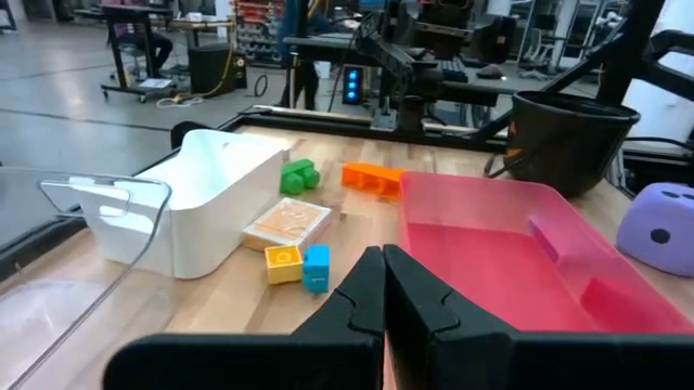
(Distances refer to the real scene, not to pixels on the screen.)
Now find how far the point at (40, 230) is from the point at (613, 165). Use a full sentence.
The estimated distance from the point at (40, 230) to the point at (613, 165) is 0.851 m.
At what distance from the camera does the point at (40, 230) appear? Use a full sentence.
The z-distance from the camera to the point at (40, 230) is 0.354 m.
Which sits in front relative to the camera, the point at (613, 165) or the point at (603, 257)? Use a full sentence.
Looking at the point at (613, 165) and the point at (603, 257), the camera sits closer to the point at (603, 257).
Between the point at (519, 178) and the point at (392, 230), what's the distance? Use a full sentence.
Measured point to point, the point at (519, 178) and the point at (392, 230) are 0.268 m apart.
Find which of the point at (253, 177) and the point at (519, 178) lies farther from the camera. Use a full sentence.
In terms of distance to the camera, between the point at (253, 177) and the point at (519, 178) the larger belongs to the point at (519, 178).
So how far is the point at (45, 225) from the point at (253, 177)? Use a full sentence.
The Euclidean distance from the point at (45, 225) to the point at (253, 177) measures 0.218 m.
